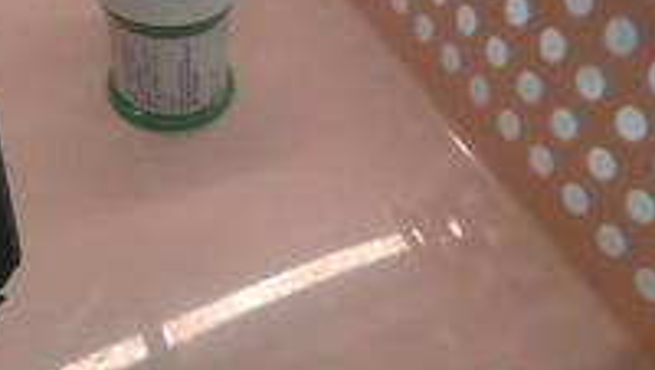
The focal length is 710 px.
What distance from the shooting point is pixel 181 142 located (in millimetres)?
216

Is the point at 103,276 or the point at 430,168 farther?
the point at 430,168

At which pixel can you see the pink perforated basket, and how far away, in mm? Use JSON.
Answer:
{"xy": [551, 54], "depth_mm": 188}

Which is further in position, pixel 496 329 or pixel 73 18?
pixel 73 18

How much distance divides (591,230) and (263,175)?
0.310ft

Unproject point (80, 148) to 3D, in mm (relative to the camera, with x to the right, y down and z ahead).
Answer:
(-72, -11, 209)

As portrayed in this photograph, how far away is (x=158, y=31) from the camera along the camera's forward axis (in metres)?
0.185

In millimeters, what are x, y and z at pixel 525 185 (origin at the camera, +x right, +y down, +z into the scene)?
(59, 0, 212)

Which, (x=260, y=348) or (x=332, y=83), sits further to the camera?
(x=332, y=83)

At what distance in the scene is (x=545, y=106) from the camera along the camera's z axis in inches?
7.71

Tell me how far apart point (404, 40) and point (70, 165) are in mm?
115

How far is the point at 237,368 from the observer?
17.7 cm

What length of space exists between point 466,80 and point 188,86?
0.278 feet

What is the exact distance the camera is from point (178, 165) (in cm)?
21.1

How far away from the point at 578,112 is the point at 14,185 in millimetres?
155

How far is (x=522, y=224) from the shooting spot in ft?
0.703

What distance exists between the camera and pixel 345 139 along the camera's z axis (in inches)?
8.88

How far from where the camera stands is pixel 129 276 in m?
0.188

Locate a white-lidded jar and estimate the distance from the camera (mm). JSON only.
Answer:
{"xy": [165, 4], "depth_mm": 177}
